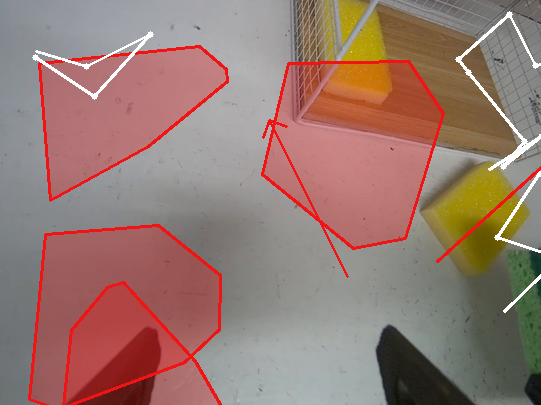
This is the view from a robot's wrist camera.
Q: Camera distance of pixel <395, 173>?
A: 27cm
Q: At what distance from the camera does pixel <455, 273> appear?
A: 26cm
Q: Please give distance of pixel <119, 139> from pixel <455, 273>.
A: 32cm
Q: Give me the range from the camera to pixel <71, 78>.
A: 20cm
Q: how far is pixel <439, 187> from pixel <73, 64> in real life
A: 37cm
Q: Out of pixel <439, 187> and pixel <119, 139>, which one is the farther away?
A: pixel <439, 187>
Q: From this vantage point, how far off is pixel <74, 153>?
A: 19cm
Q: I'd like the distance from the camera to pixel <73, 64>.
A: 21cm
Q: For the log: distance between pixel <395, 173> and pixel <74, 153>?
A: 29cm
